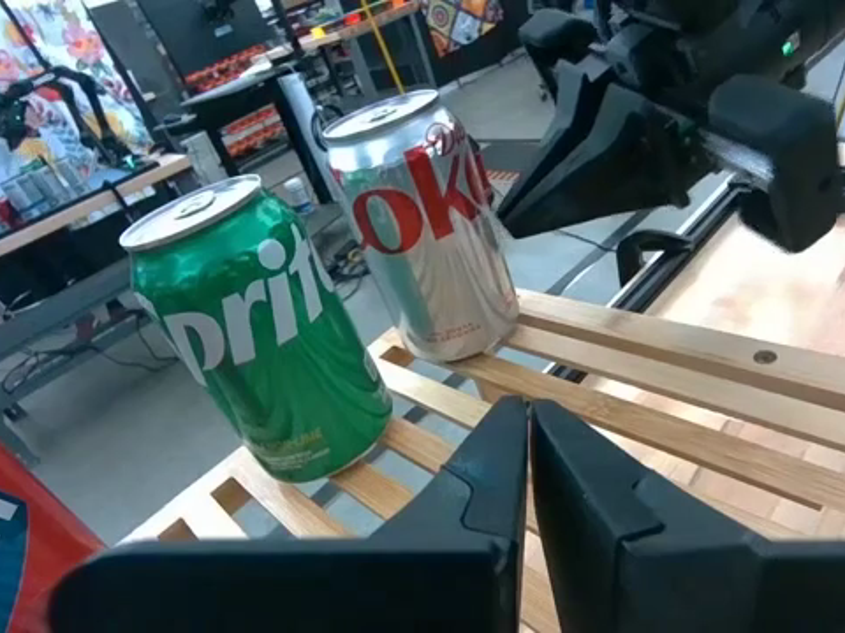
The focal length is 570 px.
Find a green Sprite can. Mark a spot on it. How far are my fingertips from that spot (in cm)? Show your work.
Where the fingertips would meet: at (527, 421), depth ≈ 11.0 cm
Green Sprite can: at (268, 334), depth ≈ 20.5 cm
Ahead = object depth − fingertip depth = 20.5 − 11.0 = 9.5 cm
Right of the fingertips ≈ -8.4 cm
Down from the fingertips ≈ -1.4 cm
Straight-line distance = √(ahead² + right² + down²) = √(9.5² + (-8.4)² + (-1.4)²) = 12.8 cm
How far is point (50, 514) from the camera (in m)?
0.169
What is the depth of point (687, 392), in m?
0.231
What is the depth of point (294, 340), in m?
0.211
